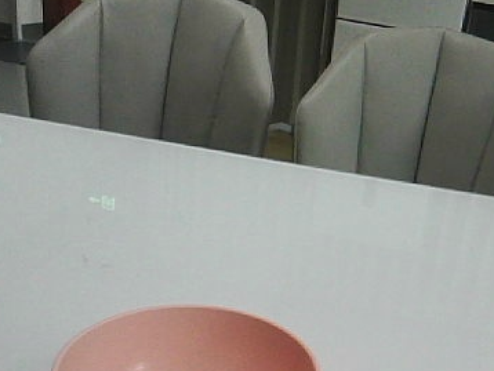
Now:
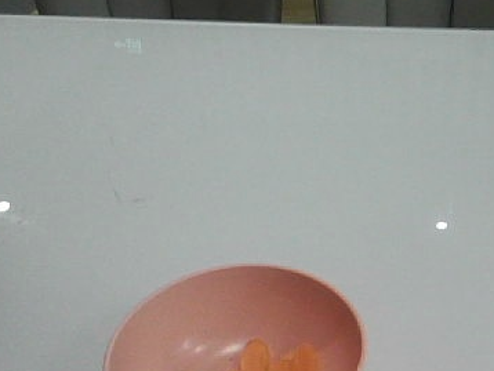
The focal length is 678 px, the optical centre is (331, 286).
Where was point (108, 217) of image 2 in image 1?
[71, 273]
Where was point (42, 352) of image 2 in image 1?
out of view
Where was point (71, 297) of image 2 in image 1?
[19, 333]
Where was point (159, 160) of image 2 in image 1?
[130, 237]
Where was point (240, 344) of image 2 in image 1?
out of view
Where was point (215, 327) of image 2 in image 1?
[167, 365]
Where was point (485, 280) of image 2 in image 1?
out of view
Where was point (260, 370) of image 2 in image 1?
out of view
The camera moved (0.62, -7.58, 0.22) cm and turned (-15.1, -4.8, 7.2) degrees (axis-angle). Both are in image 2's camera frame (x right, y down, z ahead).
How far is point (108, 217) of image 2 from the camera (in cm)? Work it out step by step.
In image 1: (71, 273)
Lens distortion: small
Without the rotation = (71, 273) rotated by (15.1, 4.8, -7.2) degrees = (116, 123)
Parallax in y = 123 - 217 = -94 px
Pixels from centre = 123 - 286 = -163 px
Depth = (focal length * move down - pixels from centre * move ahead) / parallax = (678 * (-7.58) - (-163) * 0.22) / (-94) = (-5139.24 - (-35.86)) / (-94) = -5103.38 / (-94) = 54.3 cm
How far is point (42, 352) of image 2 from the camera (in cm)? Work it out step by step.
In image 1: out of view, so can't triangulate
Depth ~ 43.4 cm
